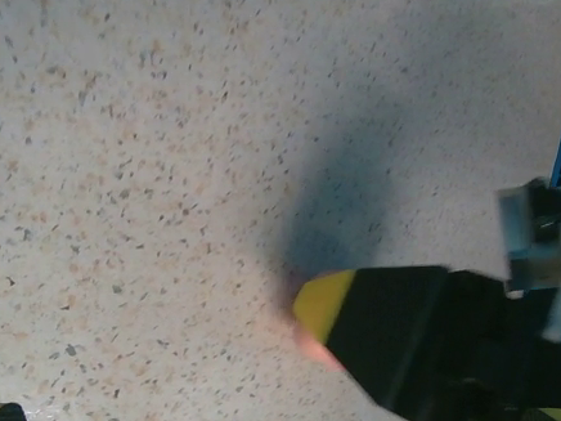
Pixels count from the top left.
Prompt: In this picture, how far from the camera is pixel 417,313?
a. 18.8 cm
b. 88.1 cm
c. 40.6 cm
d. 8.6 cm
Response: a. 18.8 cm

Prompt: Determine whether pixel 173,410 is located at a distance greater than 9 cm from the camera.
a. No
b. Yes
Response: b. Yes

Prompt: depth of pixel 519,8
a. 29.4 cm
b. 43.6 cm
Response: b. 43.6 cm

Prompt: I wonder if pixel 21,149 is further away from the camera than pixel 236,383.
a. Yes
b. No
Response: b. No

Prompt: How far from the camera would you say pixel 288,9 is?
a. 12.1 cm
b. 6.5 cm
c. 22.7 cm
Response: c. 22.7 cm

Prompt: Determine whether pixel 117,177 is positioned at a distance of less than 10 cm from the camera.
a. No
b. Yes
Response: a. No

